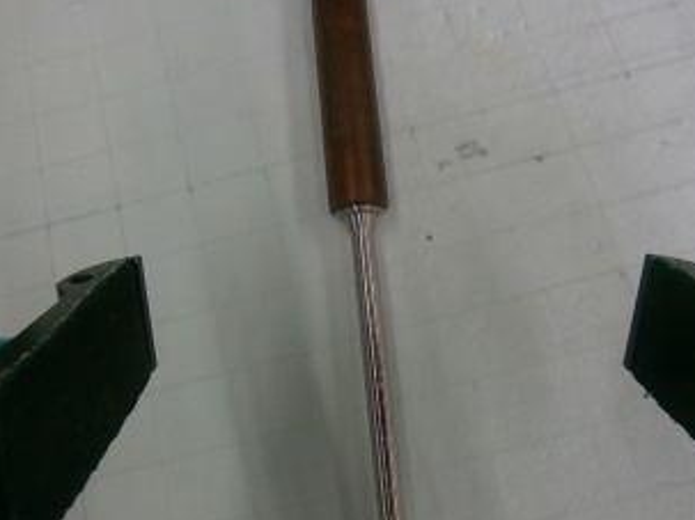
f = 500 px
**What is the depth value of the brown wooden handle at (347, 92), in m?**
0.15 m

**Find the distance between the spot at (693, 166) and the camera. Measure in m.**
0.15 m

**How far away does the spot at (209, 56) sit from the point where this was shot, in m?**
0.16 m

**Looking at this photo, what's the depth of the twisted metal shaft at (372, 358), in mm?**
140 mm

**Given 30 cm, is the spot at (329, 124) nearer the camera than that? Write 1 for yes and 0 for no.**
1

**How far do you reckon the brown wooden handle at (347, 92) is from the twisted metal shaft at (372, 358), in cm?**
8 cm

